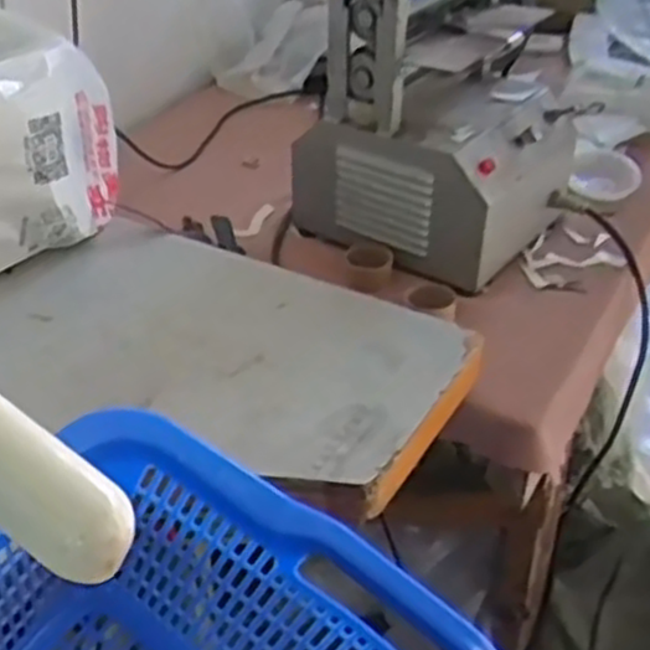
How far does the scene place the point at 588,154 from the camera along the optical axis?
100.7cm

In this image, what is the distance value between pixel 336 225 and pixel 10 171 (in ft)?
1.018

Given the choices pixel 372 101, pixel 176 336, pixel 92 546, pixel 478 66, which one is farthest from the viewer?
pixel 478 66

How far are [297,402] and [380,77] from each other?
301 millimetres

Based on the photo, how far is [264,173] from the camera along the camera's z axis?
0.985 meters

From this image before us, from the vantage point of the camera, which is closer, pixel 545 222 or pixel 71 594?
pixel 71 594

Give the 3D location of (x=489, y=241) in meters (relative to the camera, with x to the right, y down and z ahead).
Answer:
(0.137, -0.070, 0.775)

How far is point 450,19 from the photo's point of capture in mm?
799

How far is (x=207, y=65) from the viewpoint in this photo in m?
1.174

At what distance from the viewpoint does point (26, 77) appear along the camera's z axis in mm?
676

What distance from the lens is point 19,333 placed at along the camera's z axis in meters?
0.682

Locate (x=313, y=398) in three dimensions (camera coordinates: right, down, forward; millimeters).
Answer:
(-9, 51, 616)

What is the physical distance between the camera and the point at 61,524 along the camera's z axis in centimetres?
18.5

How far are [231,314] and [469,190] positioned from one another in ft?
0.726

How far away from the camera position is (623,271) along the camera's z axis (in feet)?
2.787

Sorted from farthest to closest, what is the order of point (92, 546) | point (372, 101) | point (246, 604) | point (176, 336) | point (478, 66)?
point (478, 66)
point (372, 101)
point (176, 336)
point (246, 604)
point (92, 546)

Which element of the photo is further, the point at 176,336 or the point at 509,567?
the point at 509,567

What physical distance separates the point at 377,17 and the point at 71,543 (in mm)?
622

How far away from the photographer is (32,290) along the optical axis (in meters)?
0.724

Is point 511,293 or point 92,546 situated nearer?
point 92,546

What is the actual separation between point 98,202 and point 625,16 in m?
0.853

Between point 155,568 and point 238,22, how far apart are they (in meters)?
0.829

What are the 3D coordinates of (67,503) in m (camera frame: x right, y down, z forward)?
(-0.055, 0.038, 0.185)
